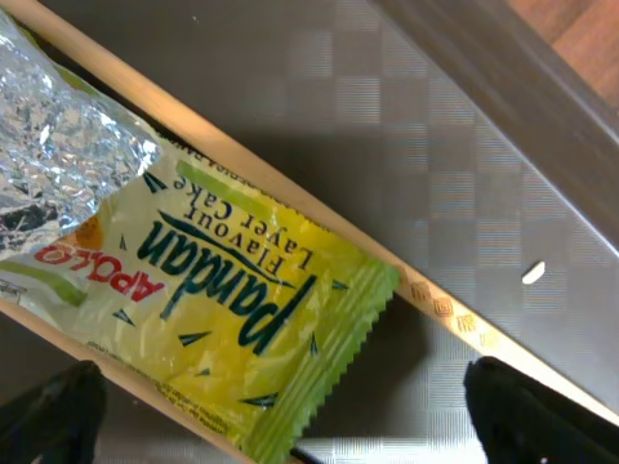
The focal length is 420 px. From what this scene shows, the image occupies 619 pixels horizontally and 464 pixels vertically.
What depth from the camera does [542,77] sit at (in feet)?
0.384

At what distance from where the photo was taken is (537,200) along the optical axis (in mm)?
116

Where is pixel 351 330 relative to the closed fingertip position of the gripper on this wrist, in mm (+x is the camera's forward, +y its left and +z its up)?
(8, -16, 10)

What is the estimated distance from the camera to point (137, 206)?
10.1 cm

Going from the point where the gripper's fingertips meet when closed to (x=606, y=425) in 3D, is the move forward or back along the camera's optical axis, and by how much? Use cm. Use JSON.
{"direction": "back", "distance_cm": 3.0}

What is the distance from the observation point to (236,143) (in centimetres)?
10.8

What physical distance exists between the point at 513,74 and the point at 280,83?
6.4cm

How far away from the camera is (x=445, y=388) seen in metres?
0.114

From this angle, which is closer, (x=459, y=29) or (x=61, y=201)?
(x=61, y=201)

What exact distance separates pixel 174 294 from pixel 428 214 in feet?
0.226

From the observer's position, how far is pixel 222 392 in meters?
0.099

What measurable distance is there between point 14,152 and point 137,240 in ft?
0.110

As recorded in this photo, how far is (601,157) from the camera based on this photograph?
11.8 cm

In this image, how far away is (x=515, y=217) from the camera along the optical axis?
0.378ft

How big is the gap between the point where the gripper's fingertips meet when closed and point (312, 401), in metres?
0.012

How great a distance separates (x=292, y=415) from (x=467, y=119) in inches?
3.51

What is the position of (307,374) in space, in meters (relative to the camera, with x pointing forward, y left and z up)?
(0.101, 0.001, -0.034)

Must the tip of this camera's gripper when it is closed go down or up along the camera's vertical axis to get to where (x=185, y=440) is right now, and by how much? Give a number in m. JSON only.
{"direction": "down", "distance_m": 0.022}

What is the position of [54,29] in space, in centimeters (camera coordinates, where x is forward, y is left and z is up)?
(10.6, 6.7, 5.4)

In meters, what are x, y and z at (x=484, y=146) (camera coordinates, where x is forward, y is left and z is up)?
(0.115, -0.047, 0.023)

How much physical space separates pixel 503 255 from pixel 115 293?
101 millimetres

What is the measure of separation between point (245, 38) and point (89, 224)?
0.063m

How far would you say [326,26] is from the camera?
0.113 m
